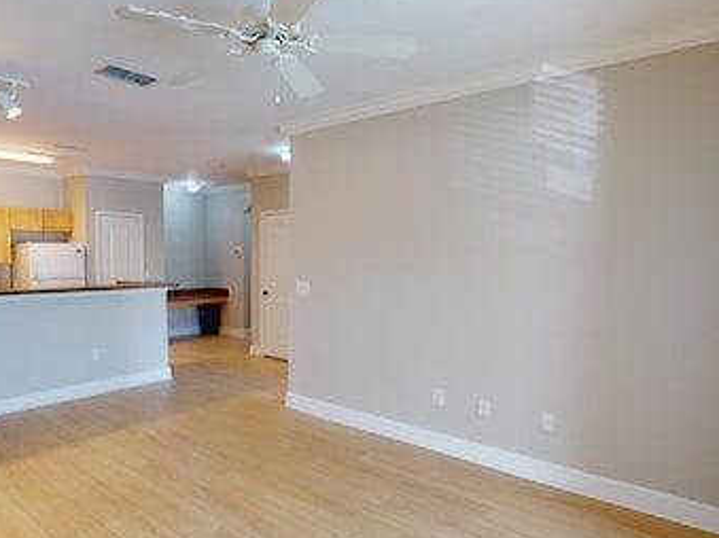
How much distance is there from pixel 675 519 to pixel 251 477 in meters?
2.39

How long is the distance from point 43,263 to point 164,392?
271cm

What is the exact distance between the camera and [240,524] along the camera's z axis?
2.72 meters

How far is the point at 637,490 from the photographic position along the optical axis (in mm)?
3166

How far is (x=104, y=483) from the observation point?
3.06m

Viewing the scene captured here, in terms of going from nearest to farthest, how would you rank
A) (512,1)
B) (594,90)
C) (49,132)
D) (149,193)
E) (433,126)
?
(512,1) < (594,90) < (433,126) < (49,132) < (149,193)

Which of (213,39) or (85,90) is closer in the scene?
(213,39)

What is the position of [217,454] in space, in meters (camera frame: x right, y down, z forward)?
(-1.02, 1.32, 3.62)

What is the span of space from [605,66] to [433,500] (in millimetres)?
2691

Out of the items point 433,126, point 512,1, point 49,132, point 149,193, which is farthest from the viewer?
point 149,193

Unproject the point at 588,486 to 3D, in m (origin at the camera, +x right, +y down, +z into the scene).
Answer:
(1.33, 1.30, 3.31)

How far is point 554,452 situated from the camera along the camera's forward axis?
344 cm

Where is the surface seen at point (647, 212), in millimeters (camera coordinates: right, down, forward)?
(1546, -301, 3130)

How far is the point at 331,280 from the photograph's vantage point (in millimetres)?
4534

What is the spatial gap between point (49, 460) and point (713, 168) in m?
4.32

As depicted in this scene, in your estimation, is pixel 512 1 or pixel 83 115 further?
pixel 83 115

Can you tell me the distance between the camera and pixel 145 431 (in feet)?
13.2

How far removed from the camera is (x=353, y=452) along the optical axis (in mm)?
3835

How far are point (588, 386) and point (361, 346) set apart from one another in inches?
66.9

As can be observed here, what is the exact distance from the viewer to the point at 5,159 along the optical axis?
5819mm

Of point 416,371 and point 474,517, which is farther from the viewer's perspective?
point 416,371

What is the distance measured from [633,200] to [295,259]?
266 centimetres

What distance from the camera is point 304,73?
8.07 feet
